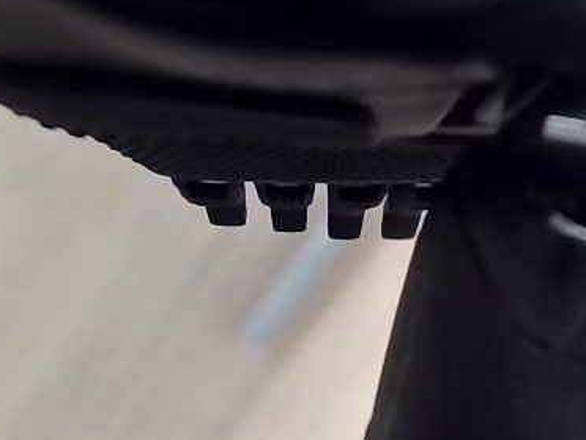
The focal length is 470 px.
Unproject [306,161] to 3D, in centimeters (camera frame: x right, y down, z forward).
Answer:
(0.2, -0.8, 6.9)

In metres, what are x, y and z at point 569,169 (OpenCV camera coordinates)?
(0.029, -0.005, 0.049)

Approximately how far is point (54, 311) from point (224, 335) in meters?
0.167

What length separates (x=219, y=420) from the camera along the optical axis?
55.0cm

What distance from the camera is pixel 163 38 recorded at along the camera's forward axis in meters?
0.049

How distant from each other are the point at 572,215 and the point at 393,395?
0.107ft

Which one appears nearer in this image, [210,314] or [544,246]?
[544,246]

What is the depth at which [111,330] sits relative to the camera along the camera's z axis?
1.598 ft

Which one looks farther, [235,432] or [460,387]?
[235,432]

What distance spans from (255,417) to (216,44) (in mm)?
577

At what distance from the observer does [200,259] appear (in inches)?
18.92

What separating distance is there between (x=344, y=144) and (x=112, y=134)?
28mm

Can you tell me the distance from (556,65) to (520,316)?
2.5 centimetres

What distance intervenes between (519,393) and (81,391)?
0.546m

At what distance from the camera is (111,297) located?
18.78 inches

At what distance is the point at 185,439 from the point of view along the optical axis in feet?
1.803

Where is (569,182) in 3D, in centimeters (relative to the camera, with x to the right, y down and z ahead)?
(3.0, -0.4, 5.0)

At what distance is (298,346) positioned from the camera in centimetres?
53.8

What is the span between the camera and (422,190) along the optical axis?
0.305ft

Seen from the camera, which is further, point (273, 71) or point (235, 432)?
point (235, 432)

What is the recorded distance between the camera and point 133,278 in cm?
47.4
